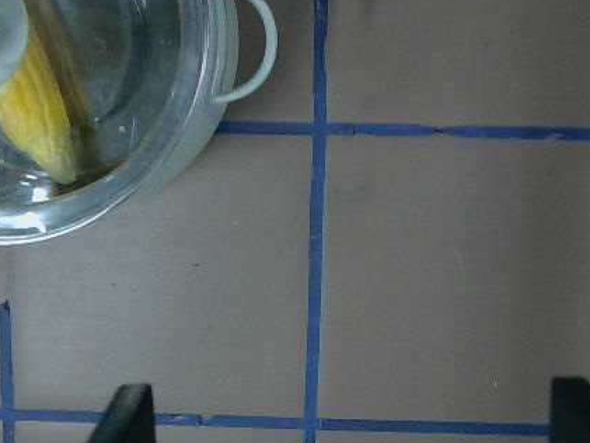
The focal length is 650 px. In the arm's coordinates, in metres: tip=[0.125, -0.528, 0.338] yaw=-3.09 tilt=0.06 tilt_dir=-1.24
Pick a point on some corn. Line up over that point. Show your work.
Corn: at (27, 107)
Going straight down, the gripper lands at: (325, 212)
Offset right in the image ≈ -0.183 m
Offset up in the image ≈ 0.083 m
Image right, in the arm's axes = (cos(yaw), sin(yaw)) = (cos(-3.09), sin(-3.09)) = (-0.999, -0.052)
Image up, in the arm's axes = (-sin(yaw), cos(yaw)) = (0.052, -0.999)
Move = offset right × image right + offset up × image up = -0.183 × (-0.999, -0.052) + 0.083 × (0.052, -0.999) = (0.187, -0.073) m
Goal = tip + move = (0.125, -0.528) + (0.187, -0.073) = (0.312, -0.601) m
Distance to move = √(0.187² + (-0.073)²) = 0.201 m
Already lined up (within 0.02 m)? 0.201 ≥ 0.02, so no
